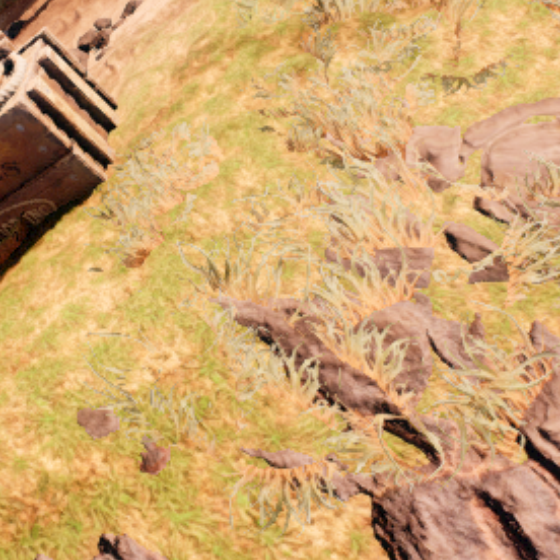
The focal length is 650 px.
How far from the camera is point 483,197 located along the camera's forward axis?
2.07m

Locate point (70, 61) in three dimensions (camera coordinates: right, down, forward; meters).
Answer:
(-0.95, -0.99, 2.74)

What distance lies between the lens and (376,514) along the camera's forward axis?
69.4 inches

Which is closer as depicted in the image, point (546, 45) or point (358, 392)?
point (358, 392)

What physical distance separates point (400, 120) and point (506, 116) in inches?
12.6

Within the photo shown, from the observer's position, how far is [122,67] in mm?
3159

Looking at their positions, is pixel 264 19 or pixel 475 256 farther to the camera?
pixel 264 19

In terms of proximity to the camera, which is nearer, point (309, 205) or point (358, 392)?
point (358, 392)

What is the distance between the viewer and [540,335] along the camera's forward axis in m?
1.90

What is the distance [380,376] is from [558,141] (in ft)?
3.10

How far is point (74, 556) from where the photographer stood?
164 cm

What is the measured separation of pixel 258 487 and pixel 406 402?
424mm

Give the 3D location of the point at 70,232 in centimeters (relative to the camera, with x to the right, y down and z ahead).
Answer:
(-81, -18, 240)

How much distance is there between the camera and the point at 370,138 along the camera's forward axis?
7.64 feet

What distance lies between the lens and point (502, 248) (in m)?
1.95

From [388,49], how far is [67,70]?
52.3 inches

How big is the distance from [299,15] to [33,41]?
3.89 ft

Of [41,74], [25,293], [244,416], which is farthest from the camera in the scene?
[41,74]

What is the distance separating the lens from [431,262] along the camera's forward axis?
202 centimetres

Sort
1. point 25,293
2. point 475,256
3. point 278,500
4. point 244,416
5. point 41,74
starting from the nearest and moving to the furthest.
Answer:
point 278,500 < point 244,416 < point 475,256 < point 25,293 < point 41,74

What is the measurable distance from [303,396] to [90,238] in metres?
0.97

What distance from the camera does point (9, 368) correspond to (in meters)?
1.95

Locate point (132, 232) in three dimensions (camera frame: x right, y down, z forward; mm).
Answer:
(-491, -159, 2115)
